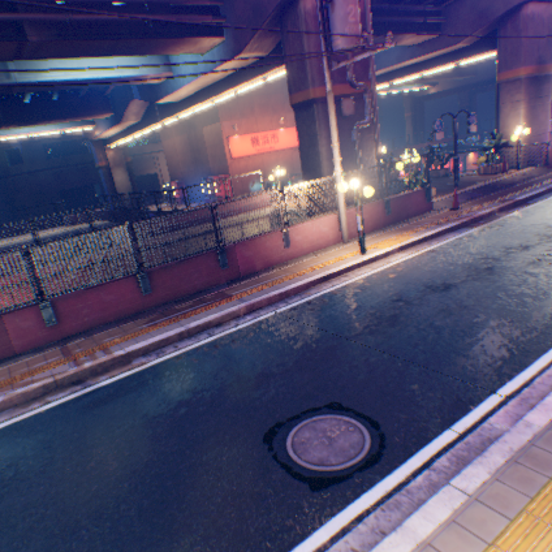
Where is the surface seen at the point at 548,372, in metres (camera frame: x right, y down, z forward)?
(3.76, 1.36, 5.90)

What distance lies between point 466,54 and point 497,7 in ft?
10.6

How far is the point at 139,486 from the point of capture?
16.0ft

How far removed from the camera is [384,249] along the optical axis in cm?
1273

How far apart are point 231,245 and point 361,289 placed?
12.9ft

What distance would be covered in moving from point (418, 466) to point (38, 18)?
15.7 metres

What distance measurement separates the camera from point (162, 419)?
6173mm

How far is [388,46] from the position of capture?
34.8 feet

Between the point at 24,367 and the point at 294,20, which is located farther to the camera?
the point at 294,20

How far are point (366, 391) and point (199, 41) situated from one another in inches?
613

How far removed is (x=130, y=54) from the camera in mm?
16391

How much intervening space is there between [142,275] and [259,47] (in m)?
10.9

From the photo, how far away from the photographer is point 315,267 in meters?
12.0

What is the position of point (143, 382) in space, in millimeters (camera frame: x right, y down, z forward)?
(-2424, 1951, 7414)

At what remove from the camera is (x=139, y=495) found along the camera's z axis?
4.74m

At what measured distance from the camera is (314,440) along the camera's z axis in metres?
5.24

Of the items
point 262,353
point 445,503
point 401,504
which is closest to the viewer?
point 445,503

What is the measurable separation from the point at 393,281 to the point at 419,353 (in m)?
3.75

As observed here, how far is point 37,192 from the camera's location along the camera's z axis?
4614 cm

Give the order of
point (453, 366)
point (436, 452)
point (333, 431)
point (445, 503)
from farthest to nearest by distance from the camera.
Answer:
1. point (453, 366)
2. point (333, 431)
3. point (436, 452)
4. point (445, 503)

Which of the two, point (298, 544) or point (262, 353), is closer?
point (298, 544)

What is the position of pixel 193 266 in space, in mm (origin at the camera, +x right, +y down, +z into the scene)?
(-2266, -239, 11220)

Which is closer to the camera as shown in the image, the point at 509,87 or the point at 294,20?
the point at 294,20
